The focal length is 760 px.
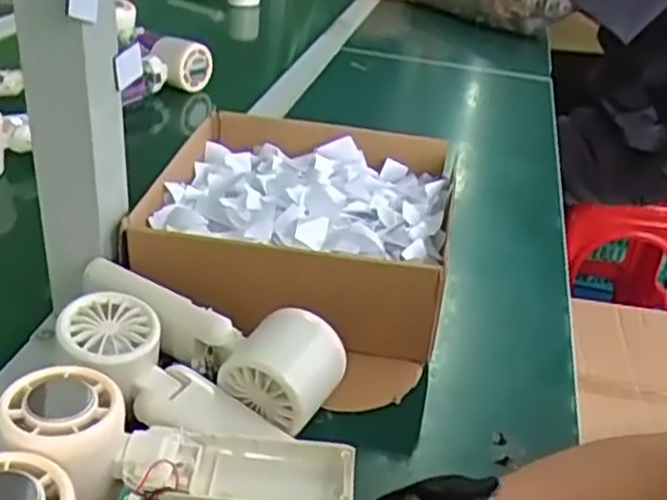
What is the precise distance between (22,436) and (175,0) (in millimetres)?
1130

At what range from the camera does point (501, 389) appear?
0.469m

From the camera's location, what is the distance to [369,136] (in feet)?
2.035

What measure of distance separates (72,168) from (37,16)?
90 mm

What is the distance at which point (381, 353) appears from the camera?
1.567 feet

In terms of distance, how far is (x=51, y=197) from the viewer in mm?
453

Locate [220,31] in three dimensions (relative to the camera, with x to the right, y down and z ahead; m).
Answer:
(-0.201, -0.389, 1.342)

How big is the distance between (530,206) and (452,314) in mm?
179

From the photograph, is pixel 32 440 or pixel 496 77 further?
pixel 496 77

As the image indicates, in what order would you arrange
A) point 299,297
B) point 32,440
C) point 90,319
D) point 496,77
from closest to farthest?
point 32,440 → point 90,319 → point 299,297 → point 496,77

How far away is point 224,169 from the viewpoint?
0.579 m

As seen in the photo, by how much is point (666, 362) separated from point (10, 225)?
44.71 inches

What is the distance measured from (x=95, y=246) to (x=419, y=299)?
0.201 meters

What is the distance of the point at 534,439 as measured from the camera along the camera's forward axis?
0.444m

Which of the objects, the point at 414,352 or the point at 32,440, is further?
the point at 414,352

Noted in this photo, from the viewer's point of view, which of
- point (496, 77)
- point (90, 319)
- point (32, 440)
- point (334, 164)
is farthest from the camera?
point (496, 77)

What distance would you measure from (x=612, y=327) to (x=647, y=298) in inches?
27.19

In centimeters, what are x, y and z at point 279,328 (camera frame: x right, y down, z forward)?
(-3.1, 4.4, 42.6)

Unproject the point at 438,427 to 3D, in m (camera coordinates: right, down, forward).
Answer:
(0.061, 0.104, 0.444)

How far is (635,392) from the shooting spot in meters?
1.137

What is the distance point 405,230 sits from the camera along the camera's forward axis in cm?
50.9

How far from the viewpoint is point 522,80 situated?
1064 mm

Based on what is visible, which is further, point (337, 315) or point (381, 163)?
point (381, 163)
